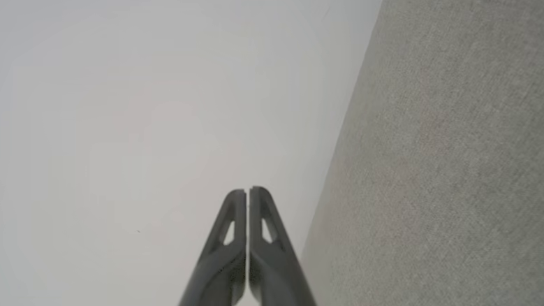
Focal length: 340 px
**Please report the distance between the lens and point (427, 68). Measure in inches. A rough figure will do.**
10

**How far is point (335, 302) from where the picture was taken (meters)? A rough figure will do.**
0.38

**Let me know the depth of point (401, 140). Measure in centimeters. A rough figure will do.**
28

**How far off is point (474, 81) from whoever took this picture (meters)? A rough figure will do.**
0.21

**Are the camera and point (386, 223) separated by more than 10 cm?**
Yep

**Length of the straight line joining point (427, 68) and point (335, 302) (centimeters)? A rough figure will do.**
26

